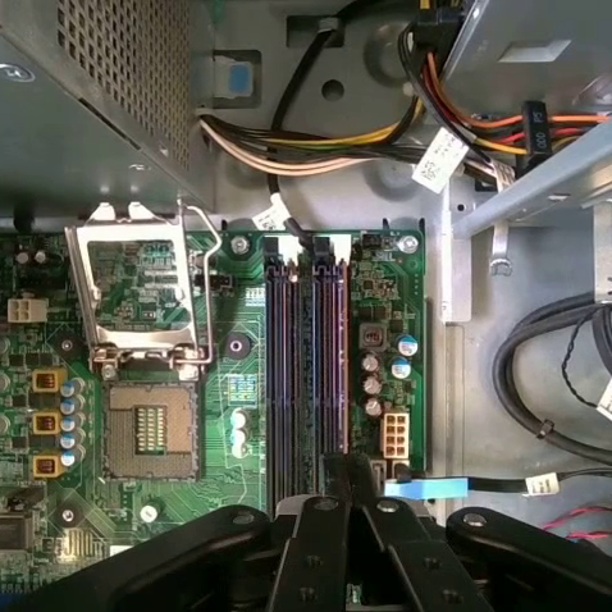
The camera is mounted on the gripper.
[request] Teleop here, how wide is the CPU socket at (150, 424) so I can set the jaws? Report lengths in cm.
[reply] roughly 4.1 cm
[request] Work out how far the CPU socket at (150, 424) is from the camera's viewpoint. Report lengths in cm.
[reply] roughly 22.0 cm
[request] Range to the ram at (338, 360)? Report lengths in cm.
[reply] roughly 21.0 cm
